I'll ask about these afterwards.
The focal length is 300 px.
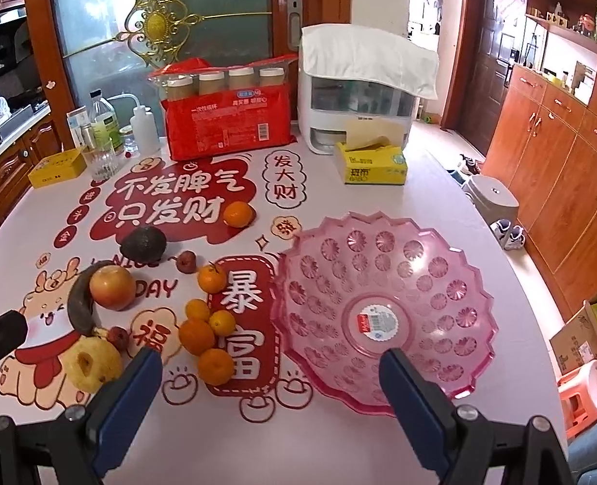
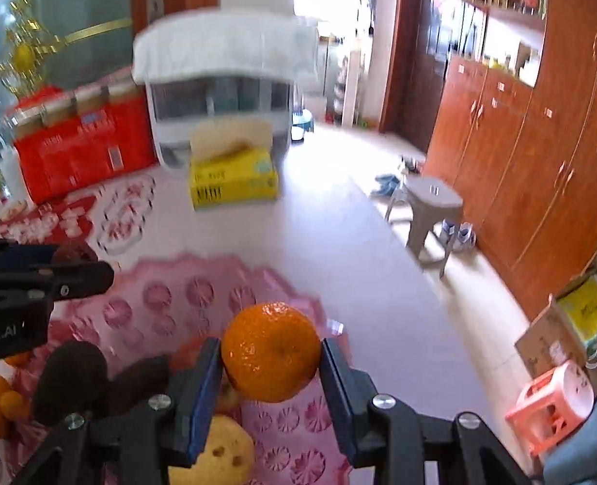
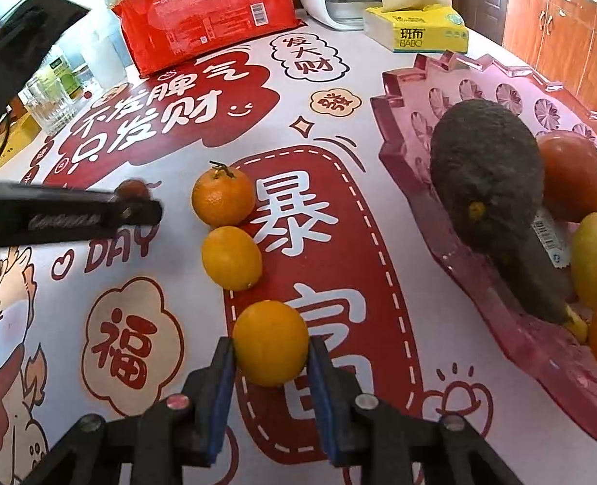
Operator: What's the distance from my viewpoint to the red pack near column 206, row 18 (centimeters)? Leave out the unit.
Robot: 35.1
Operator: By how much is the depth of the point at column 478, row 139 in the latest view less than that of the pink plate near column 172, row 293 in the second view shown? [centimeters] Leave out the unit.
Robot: 16.5
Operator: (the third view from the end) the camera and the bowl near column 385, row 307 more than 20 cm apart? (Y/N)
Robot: Y
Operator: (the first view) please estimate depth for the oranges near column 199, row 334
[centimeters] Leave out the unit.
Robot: 30.3
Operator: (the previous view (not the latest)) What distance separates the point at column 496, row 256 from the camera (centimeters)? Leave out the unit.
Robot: 146.9
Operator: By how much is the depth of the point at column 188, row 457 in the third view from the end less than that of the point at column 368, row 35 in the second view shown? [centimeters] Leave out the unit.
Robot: 224.4
